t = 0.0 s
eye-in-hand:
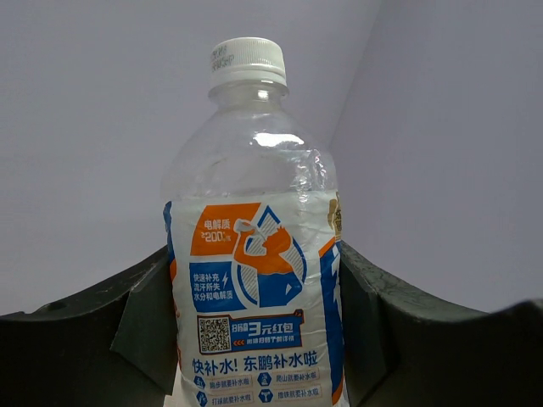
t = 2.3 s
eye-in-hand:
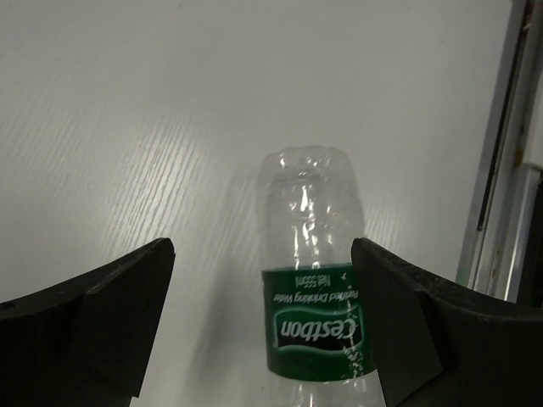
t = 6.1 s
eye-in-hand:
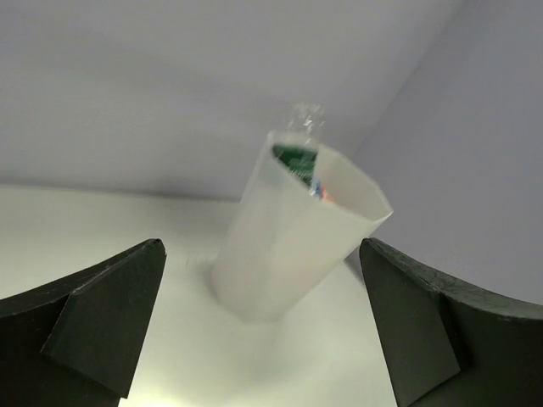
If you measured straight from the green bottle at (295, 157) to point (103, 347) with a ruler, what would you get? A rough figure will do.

Roughly 38 cm.

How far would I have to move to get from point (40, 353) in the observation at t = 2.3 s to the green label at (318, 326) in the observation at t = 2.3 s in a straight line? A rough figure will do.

Straight line: 12 cm.

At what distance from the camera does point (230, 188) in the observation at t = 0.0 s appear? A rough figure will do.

Roughly 10 cm.

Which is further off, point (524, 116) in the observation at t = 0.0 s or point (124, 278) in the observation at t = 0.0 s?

I think point (524, 116) in the observation at t = 0.0 s.

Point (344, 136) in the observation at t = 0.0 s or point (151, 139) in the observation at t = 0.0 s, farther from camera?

Point (344, 136) in the observation at t = 0.0 s is the farther one.

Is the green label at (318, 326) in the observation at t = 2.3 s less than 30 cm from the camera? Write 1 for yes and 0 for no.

1

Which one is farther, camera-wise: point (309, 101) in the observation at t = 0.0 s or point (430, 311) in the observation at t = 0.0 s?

Point (309, 101) in the observation at t = 0.0 s is the more distant one.

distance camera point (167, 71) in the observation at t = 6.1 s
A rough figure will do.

Looks like 55 cm.

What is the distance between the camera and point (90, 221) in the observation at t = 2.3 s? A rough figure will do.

It's 21 cm away.

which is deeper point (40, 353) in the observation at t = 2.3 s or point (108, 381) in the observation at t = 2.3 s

The more distant is point (108, 381) in the observation at t = 2.3 s.

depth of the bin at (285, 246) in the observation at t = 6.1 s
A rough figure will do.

43 cm.

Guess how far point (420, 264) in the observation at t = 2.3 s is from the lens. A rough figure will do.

Roughly 24 cm from the viewpoint.

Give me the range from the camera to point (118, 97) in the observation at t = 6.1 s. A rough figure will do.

Around 54 cm.

